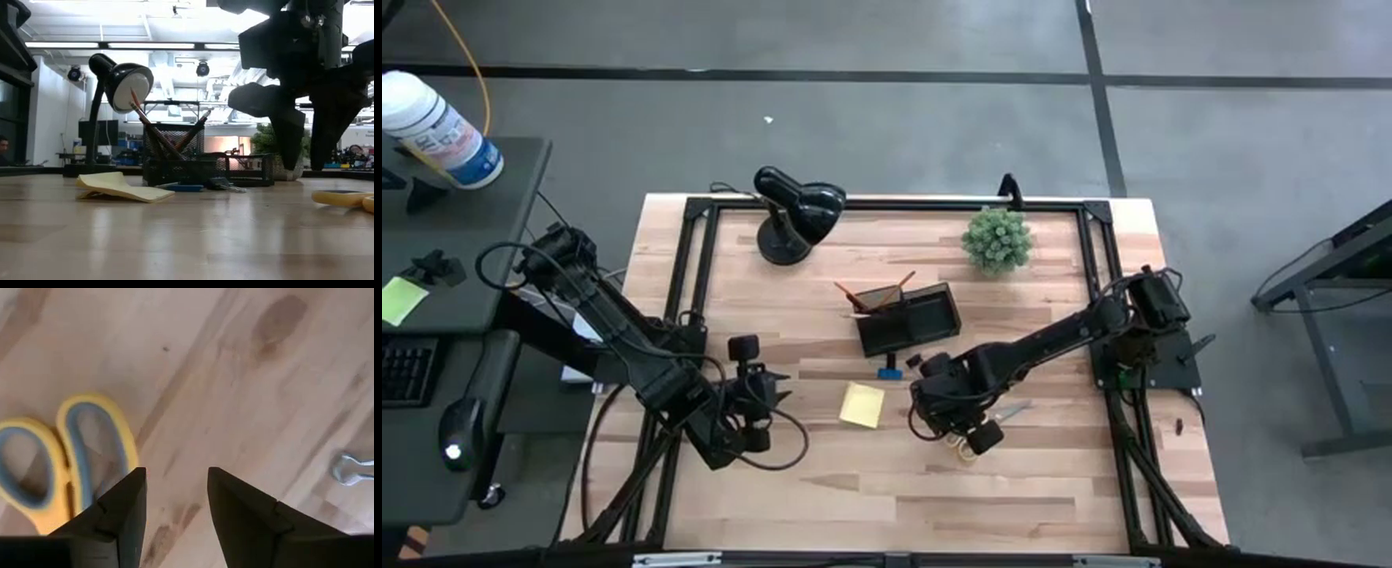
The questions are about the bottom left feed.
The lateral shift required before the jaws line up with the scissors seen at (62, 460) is 5.5 cm left.
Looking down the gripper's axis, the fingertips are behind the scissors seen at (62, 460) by 2.3 cm.
